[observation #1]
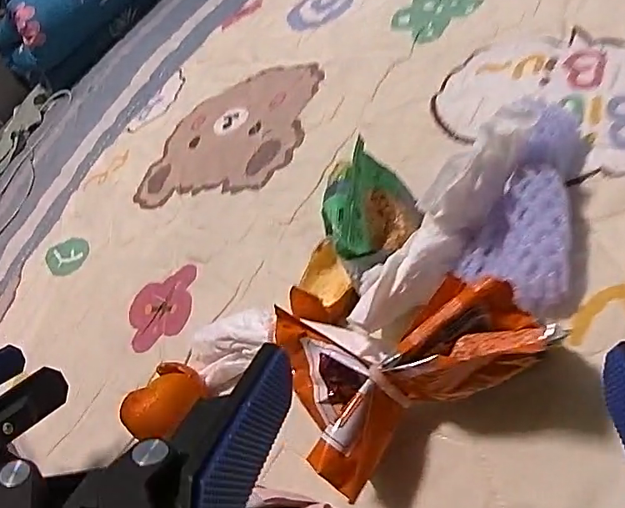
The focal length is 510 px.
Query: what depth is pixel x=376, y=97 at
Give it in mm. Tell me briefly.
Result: Roughly 412 millimeters.
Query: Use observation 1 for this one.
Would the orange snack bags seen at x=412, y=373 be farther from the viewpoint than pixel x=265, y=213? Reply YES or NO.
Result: NO
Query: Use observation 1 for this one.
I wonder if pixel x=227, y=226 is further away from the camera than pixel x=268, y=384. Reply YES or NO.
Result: YES
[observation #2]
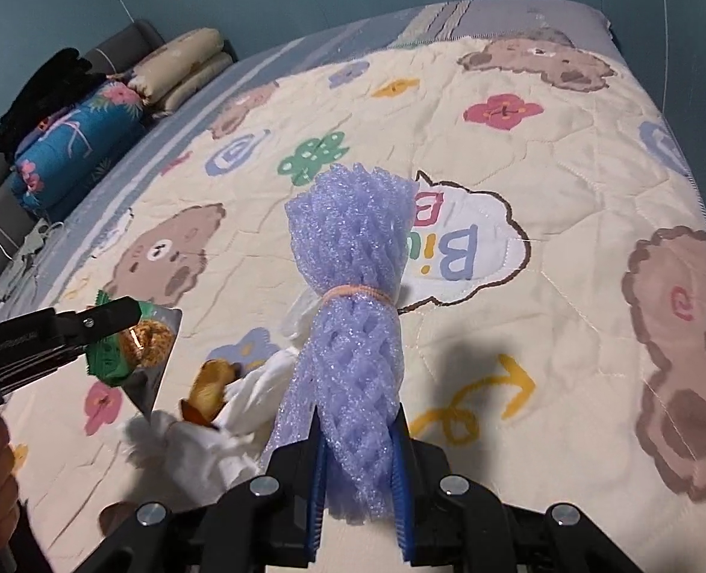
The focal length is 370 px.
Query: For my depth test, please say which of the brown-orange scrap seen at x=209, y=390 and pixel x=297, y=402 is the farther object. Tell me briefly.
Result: Looks like the brown-orange scrap seen at x=209, y=390.
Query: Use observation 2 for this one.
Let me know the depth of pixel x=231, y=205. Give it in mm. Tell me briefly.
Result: Approximately 442 millimeters.
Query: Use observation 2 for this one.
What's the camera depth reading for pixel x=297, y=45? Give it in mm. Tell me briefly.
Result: The depth is 1350 millimeters.
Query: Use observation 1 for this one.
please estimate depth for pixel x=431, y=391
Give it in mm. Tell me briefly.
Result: About 197 millimeters.
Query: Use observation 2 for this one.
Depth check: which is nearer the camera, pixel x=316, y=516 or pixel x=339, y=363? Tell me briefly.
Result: Going with pixel x=316, y=516.
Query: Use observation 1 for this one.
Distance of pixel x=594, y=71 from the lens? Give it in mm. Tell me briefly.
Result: Pixel x=594, y=71 sits about 287 millimeters away.
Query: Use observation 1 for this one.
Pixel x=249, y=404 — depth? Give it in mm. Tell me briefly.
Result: Looks like 102 millimeters.
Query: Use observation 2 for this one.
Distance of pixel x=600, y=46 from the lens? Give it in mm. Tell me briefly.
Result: About 525 millimeters from the camera.
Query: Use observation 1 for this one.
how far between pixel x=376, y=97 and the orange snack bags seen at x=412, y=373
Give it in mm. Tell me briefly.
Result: About 279 millimeters, straight-line.
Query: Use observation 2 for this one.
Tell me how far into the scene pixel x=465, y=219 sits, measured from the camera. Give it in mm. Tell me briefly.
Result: Maybe 272 millimeters.
